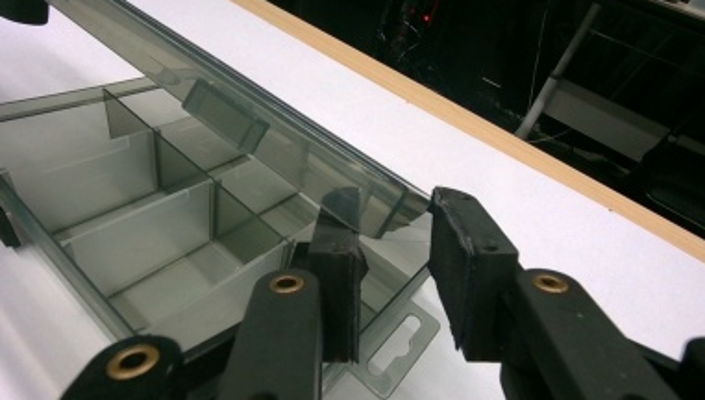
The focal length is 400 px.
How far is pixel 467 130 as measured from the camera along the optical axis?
0.426 metres

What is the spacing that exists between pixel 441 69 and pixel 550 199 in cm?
174.1

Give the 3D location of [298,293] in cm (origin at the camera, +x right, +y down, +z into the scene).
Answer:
(-0.9, 1.5, 6.6)

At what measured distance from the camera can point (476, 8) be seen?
1.685m

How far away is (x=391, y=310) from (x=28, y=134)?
0.650 feet

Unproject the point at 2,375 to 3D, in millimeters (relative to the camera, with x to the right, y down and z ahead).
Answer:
(-125, 62, 146)

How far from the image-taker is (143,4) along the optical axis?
42.2 centimetres

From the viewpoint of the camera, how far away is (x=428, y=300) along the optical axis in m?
0.213

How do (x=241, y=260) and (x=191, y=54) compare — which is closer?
(x=191, y=54)

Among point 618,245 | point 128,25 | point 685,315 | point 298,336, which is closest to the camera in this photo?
point 298,336

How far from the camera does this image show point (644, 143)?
1358 millimetres

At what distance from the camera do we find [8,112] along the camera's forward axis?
19.2 centimetres

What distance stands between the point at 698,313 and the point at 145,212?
0.325 metres

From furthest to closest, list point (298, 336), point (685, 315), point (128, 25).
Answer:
point (685, 315) > point (128, 25) > point (298, 336)

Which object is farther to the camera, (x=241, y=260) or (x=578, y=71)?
(x=578, y=71)

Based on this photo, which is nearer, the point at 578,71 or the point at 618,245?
the point at 618,245

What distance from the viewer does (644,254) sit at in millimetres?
283

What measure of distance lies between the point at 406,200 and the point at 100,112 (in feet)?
0.688

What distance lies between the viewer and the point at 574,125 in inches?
58.38

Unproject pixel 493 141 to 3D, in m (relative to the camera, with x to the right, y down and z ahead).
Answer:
(0.149, -0.062, 0.421)

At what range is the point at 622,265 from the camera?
26.9 cm

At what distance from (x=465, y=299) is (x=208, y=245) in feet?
0.531

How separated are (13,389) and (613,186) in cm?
202.0
